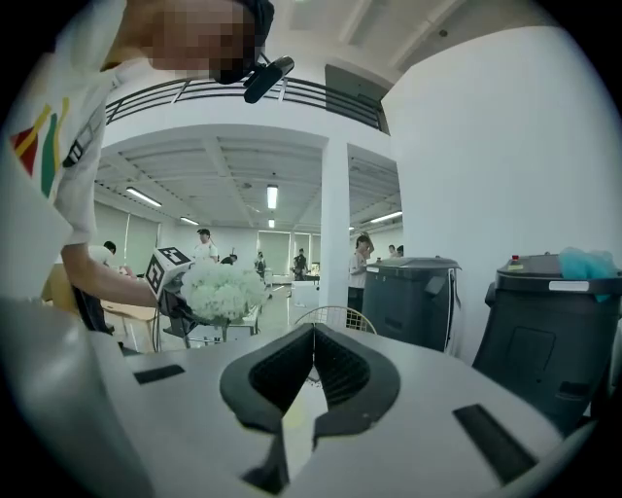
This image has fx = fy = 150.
[request] camera to the surface at x=221, y=176 distance pls
[a] 2.15 m
[b] 3.63 m
[reply] [a] 2.15 m
[request] Is the surface at x=308, y=209 nearer to the camera than the surface at x=383, y=236, or the other way round?
[a] the surface at x=383, y=236
[b] the surface at x=308, y=209
[reply] [b] the surface at x=308, y=209
[request] How far off is the surface at x=420, y=315 from whoever took this picture?
[a] 1.38 m
[b] 0.65 m
[reply] [b] 0.65 m
[request] Which one is closer to the lens, the surface at x=312, y=293 or the surface at x=214, y=168, in this image?
[a] the surface at x=312, y=293
[b] the surface at x=214, y=168
[reply] [b] the surface at x=214, y=168
[request] Estimate how far the surface at x=434, y=213 lies from the surface at x=214, y=168 in the physical scene.
[a] 1.79 m
[b] 3.42 m
[c] 0.94 m
[d] 0.49 m
[reply] [b] 3.42 m
[request] What distance separates the surface at x=434, y=213 from the camera?
[a] 1.21 m
[b] 0.64 m
[reply] [a] 1.21 m
[request] How far is the surface at x=383, y=236 to the surface at x=420, y=315?
[a] 9.66 m
[b] 4.95 m
[reply] [b] 4.95 m
[request] Measure how far the surface at x=221, y=176 and the surface at x=308, y=209 are from each other.
[a] 1.72 m
[b] 1.14 m
[c] 2.59 m
[reply] [c] 2.59 m
